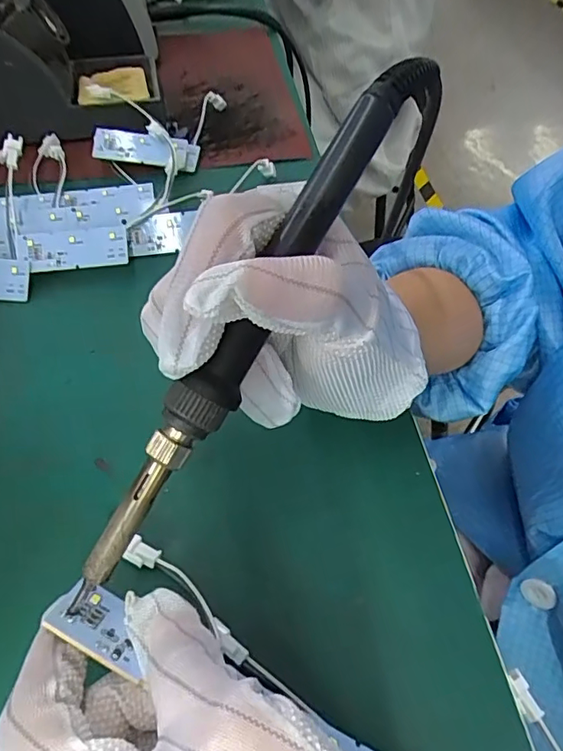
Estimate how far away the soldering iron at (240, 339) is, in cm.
16.0
